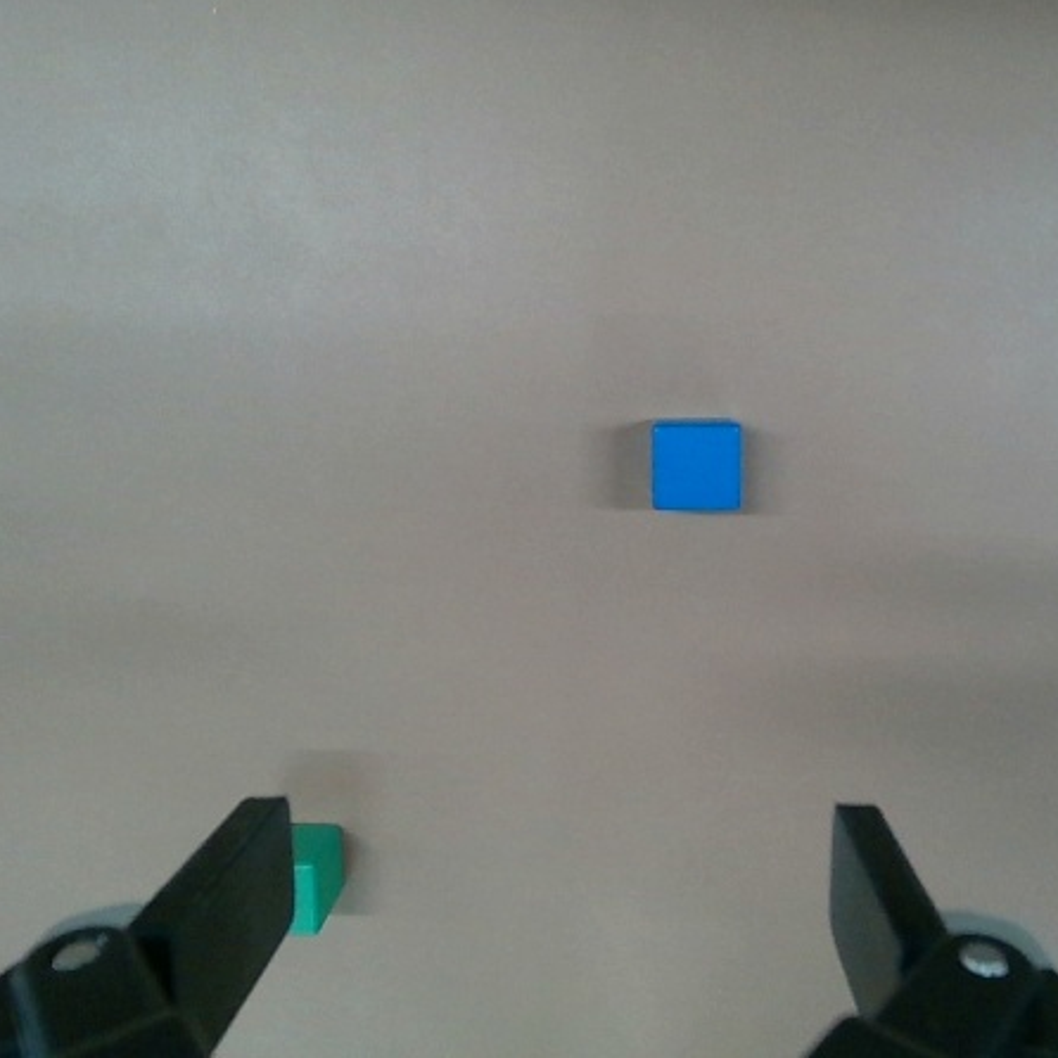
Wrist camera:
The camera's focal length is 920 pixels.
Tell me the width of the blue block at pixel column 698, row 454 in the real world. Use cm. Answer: 4.9 centimeters
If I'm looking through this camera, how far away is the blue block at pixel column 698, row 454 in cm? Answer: 51.8 centimeters
